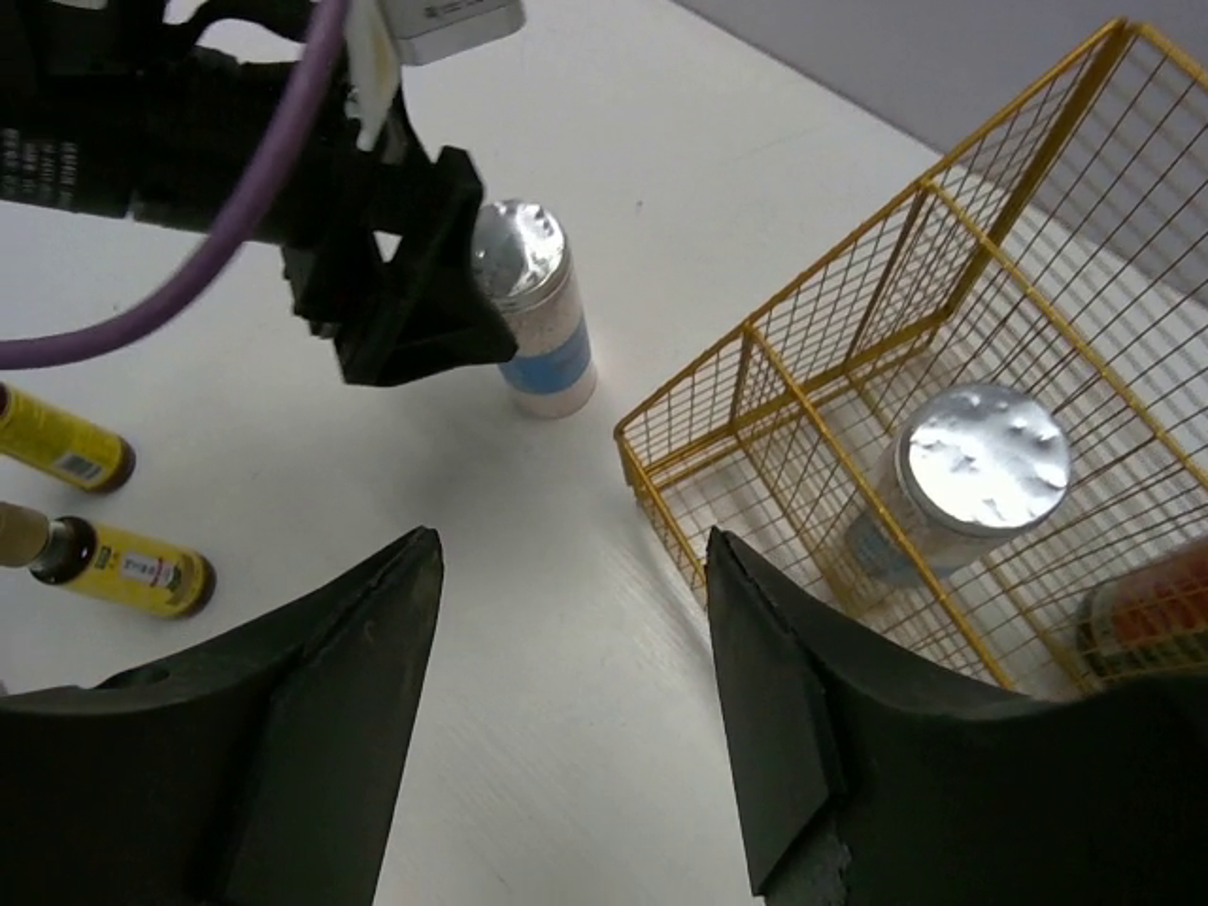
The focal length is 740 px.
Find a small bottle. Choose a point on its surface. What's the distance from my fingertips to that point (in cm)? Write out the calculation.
Where the fingertips would meet: at (573, 546), depth ~ 14.9 cm
Small bottle: at (99, 561), depth ~ 38.5 cm
Forward = object depth - fingertip depth = 38.5 - 14.9 = 23.6 cm
Right of the fingertips ~ -26.0 cm
Down from the fingertips ~ 3.5 cm
Straight-line distance = sqrt(forward**2 + right**2 + down**2) = sqrt(23.6**2 + (-26.0)**2 + 3.5**2) = 35.3 cm
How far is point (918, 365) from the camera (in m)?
0.470
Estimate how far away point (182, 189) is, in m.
0.232
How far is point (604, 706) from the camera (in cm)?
42.3
